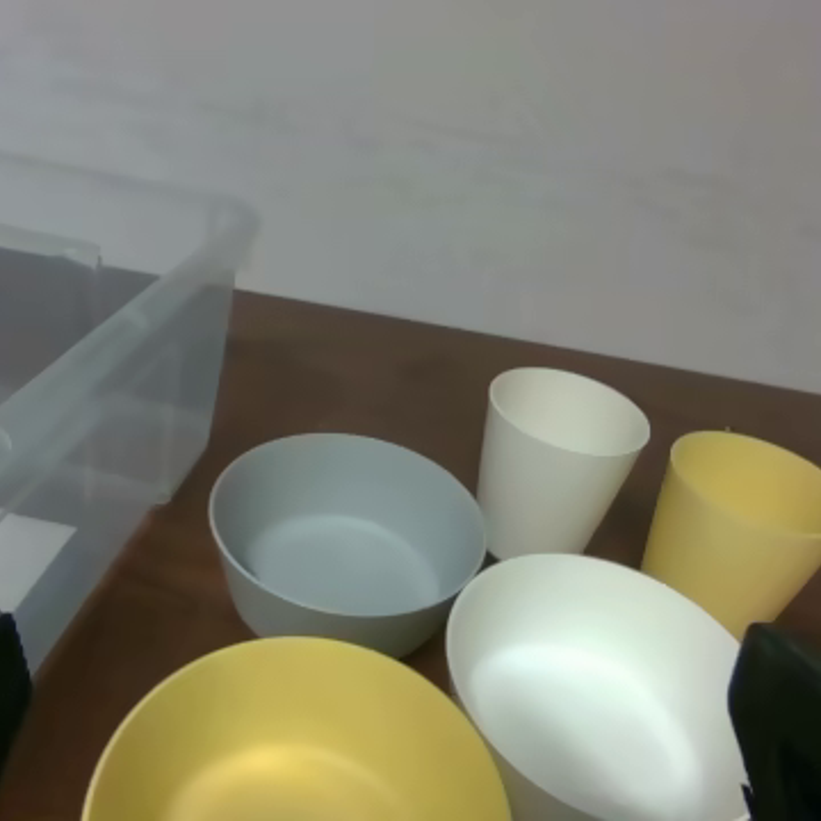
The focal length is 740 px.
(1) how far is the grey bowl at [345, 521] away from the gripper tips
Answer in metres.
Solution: roughly 0.287m
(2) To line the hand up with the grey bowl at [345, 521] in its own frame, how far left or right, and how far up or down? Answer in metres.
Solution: left 0.013m, down 0.140m
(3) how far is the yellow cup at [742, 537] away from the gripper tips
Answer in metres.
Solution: roughly 0.251m
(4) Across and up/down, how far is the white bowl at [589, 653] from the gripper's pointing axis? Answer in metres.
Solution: right 0.095m, down 0.158m
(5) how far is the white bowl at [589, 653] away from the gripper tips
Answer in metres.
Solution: roughly 0.254m
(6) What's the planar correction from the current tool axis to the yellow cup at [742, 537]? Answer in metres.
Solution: right 0.149m, down 0.098m
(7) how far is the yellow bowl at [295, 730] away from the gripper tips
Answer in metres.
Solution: roughly 0.187m
